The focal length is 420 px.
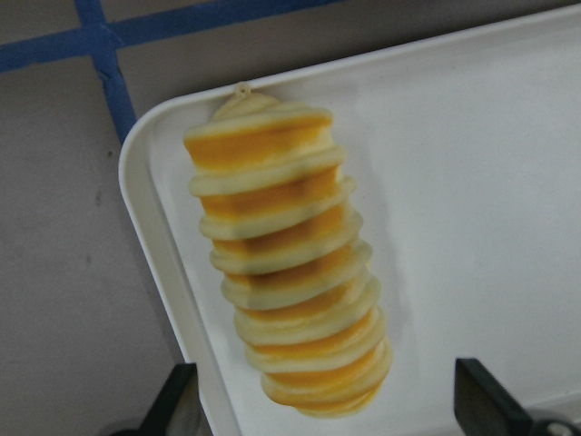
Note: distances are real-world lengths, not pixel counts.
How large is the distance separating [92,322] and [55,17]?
0.140 meters

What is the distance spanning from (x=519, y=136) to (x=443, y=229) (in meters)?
0.055

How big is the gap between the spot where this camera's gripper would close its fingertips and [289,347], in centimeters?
2.3

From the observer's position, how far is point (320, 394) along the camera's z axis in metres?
0.186

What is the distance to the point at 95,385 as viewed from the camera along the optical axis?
224 mm

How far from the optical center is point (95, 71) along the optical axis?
6.79 inches

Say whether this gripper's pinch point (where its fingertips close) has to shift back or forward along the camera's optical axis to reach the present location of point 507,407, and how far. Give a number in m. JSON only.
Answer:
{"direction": "back", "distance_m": 0.047}

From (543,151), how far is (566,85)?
0.098ft

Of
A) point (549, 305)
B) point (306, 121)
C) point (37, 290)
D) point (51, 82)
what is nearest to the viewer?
point (306, 121)

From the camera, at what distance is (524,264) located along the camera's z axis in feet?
0.711

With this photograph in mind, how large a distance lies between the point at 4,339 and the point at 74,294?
0.151 ft

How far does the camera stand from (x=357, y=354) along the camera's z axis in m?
0.179

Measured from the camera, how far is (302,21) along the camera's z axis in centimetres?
17.2

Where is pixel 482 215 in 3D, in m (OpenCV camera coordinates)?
(0.091, 0.000, 0.205)

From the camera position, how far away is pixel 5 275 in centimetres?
20.0

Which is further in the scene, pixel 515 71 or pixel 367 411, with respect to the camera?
pixel 367 411

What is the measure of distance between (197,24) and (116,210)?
0.294 ft

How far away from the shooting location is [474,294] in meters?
0.221

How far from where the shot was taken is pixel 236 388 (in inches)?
9.03

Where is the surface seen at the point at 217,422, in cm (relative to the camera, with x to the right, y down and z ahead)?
(-4.3, 11.4, 22.9)

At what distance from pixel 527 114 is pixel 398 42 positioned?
69 mm

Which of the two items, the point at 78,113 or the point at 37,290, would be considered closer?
the point at 78,113

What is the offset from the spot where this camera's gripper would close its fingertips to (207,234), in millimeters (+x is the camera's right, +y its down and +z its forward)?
(-45, -52, 5)

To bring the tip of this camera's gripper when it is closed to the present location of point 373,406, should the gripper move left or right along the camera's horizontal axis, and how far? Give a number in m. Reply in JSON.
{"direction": "right", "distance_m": 0.034}

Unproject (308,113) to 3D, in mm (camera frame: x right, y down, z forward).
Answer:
(4, -36, 151)

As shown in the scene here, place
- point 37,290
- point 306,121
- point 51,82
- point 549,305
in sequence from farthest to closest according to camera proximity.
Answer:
point 549,305 > point 37,290 > point 51,82 > point 306,121
